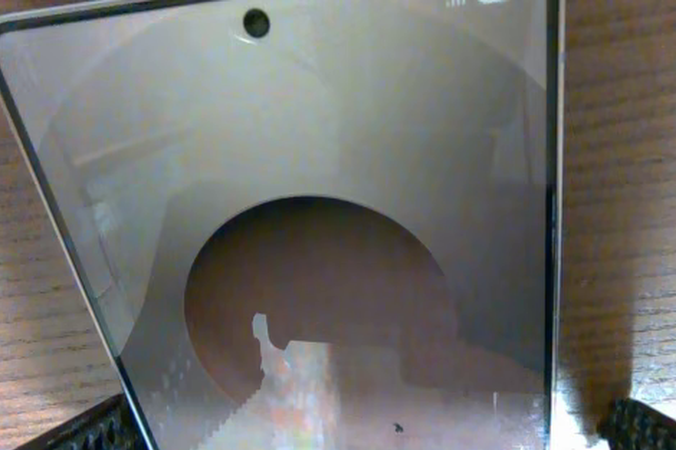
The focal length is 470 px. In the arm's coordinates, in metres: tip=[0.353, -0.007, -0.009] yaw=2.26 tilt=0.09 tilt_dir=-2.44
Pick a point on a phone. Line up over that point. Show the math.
Phone: at (294, 150)
Where the gripper would land: (382, 424)
Error right in the image: about -0.014 m
Error up in the image: about 0.055 m
Image right, in the arm's axes = (cos(yaw), sin(yaw)) = (cos(2.26), sin(2.26)) = (-0.636, 0.772)
Image up, in the arm's axes = (-sin(yaw), cos(yaw)) = (-0.772, -0.636)
Move = error right * image right + error up * image up = -0.014 * (-0.636, 0.772) + 0.055 * (-0.772, -0.636) = (-0.034, -0.046) m
Target = tip + move = (0.353, -0.007) + (-0.034, -0.046) = (0.319, -0.053) m
Distance to move = sqrt((-0.034)^2 + (-0.046)^2) = 0.057 m
Lined up already (within 0.02 m)? 0.057 >= 0.02, so no
